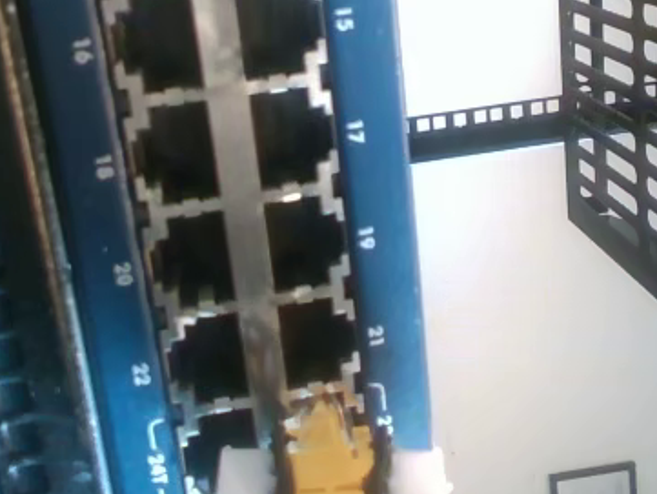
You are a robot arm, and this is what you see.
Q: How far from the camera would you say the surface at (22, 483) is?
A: Roughly 5.4 in
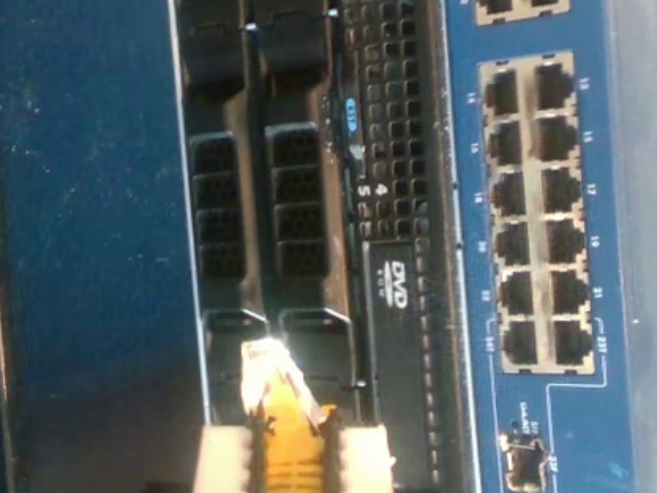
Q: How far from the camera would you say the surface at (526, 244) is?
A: Roughly 10.8 in
